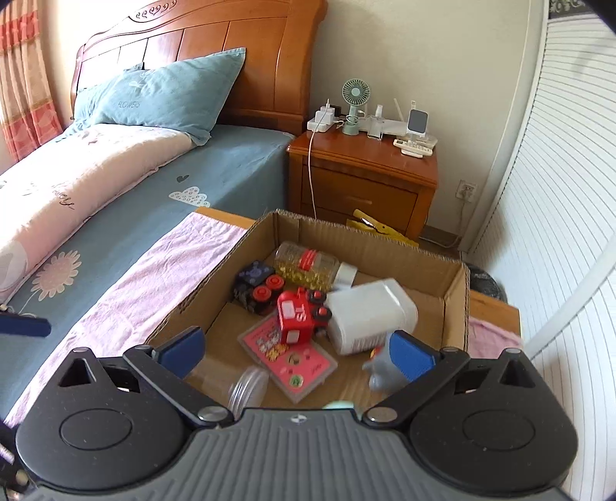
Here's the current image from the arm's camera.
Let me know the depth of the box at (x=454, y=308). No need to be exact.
28 centimeters
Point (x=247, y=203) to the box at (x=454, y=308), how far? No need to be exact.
63 centimeters
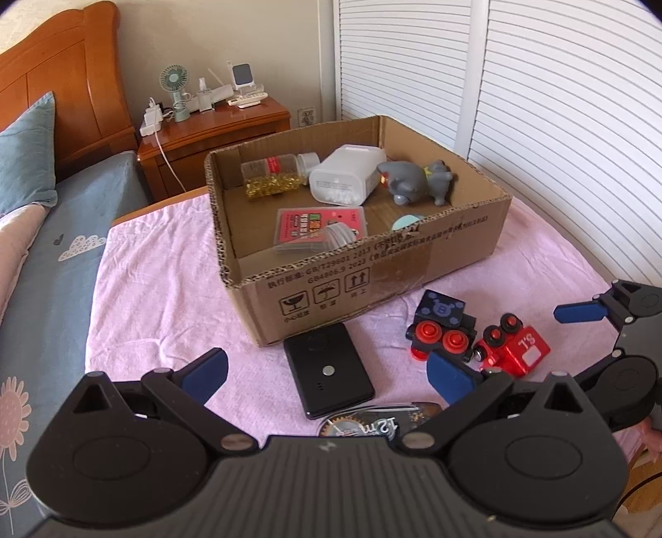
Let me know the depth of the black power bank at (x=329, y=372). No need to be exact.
21 centimeters
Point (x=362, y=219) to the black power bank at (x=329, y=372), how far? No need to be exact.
16 centimeters
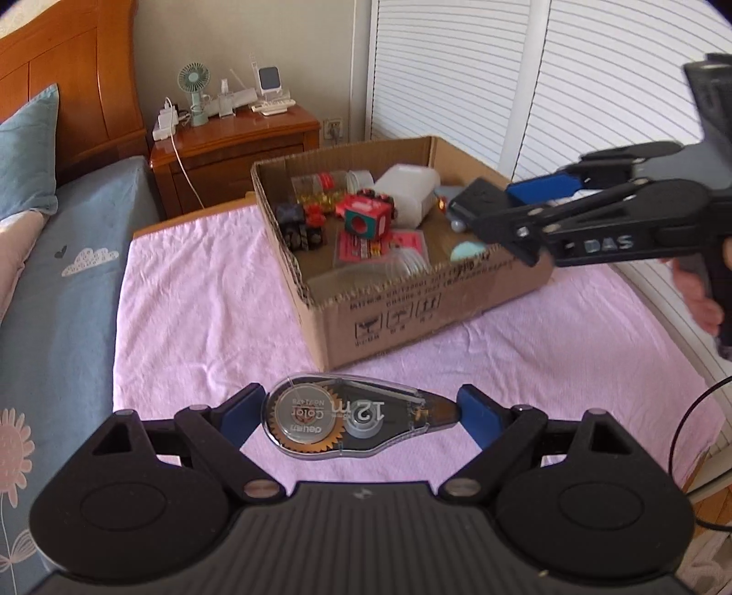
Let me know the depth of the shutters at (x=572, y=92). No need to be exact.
45 centimeters
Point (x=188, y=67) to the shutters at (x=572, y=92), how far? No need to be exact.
100 centimeters
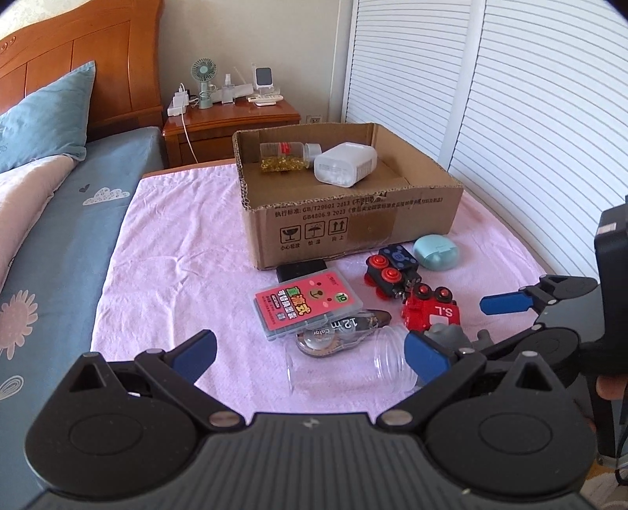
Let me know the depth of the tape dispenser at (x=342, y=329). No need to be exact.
24 centimeters
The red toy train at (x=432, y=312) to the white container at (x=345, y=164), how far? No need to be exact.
23 centimeters
